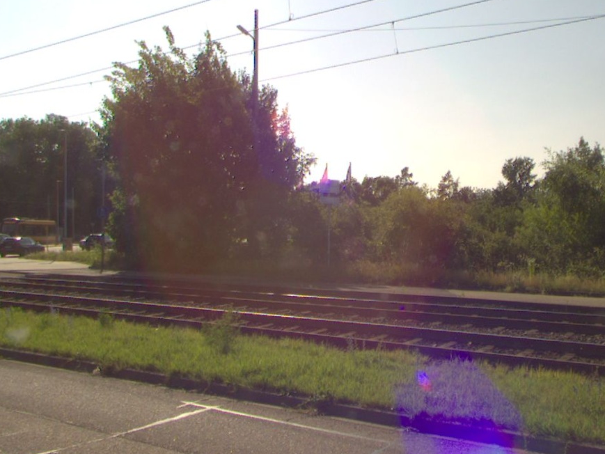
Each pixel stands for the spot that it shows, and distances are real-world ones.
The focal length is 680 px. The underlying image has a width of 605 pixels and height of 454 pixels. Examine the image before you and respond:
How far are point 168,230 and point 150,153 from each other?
366cm

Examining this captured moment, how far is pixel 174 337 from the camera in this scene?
10.4m

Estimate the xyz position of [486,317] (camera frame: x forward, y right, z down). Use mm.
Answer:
(12748, 3510, 1666)

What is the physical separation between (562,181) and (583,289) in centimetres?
546

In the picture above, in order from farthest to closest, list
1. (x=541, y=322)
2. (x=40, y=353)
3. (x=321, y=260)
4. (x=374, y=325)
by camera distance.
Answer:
(x=321, y=260) > (x=541, y=322) > (x=374, y=325) > (x=40, y=353)

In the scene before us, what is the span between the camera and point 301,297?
17806 mm

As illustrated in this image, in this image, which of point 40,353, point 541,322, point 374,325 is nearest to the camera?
point 40,353

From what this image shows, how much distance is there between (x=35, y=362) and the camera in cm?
898

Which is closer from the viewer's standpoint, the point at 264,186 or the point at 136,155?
the point at 264,186

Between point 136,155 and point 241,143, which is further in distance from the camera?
point 136,155

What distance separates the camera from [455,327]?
12.4m

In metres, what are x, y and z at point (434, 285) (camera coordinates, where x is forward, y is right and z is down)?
(22.65, 4.44, 1.89)

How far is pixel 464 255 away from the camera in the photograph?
76.7 feet

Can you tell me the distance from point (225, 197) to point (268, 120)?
487 cm

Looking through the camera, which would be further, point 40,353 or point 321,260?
point 321,260

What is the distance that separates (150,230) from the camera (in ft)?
115

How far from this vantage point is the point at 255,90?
31.4 meters

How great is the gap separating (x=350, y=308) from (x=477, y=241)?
8.91 m

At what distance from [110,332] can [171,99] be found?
20703 millimetres

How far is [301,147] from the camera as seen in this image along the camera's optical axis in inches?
1193

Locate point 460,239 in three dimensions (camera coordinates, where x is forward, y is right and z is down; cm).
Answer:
(2391, 562, 44)

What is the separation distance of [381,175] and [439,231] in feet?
83.4

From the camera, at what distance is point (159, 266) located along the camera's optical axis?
107 feet
